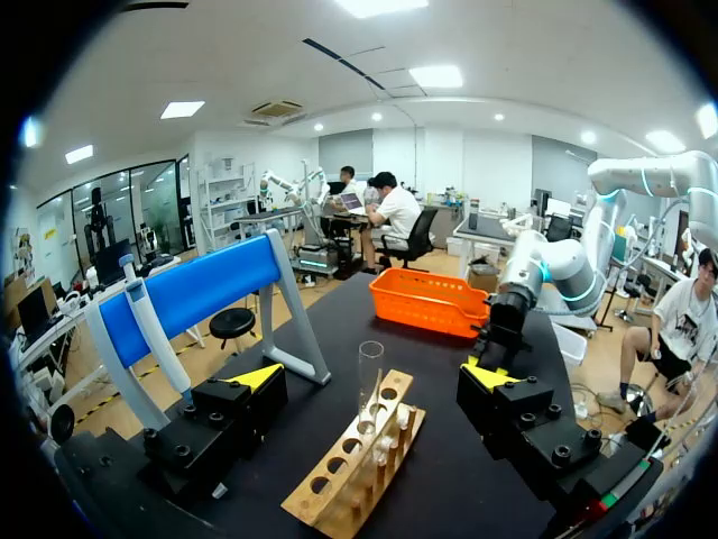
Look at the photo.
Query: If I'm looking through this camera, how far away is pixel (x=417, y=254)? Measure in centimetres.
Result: 249.5cm
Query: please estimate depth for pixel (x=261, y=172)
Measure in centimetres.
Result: 457.6cm
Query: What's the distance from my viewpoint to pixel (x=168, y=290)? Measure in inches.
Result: 7.5in
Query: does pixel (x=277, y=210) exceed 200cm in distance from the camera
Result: yes
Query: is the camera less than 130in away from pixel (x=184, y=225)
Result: no
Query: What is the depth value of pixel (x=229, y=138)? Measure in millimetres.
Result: 3591mm
